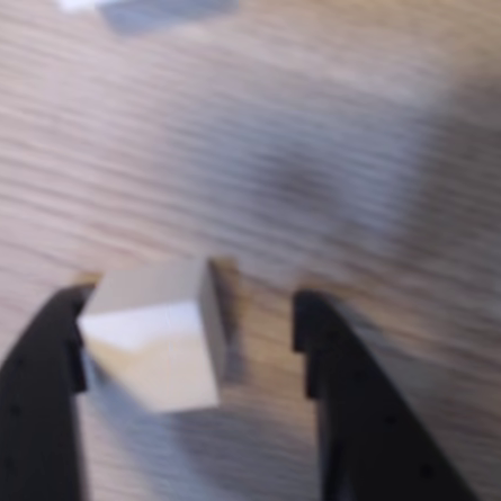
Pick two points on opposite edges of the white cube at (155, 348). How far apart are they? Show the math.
Physical size ≈ 4.0 cm
Opposite edges: (141, 266), (167, 413)
Size in the image = √((167 - 141)² + (413 - 266)²) = 149 px
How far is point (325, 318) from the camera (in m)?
0.103
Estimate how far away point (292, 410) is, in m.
0.118
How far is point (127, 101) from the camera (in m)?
0.098
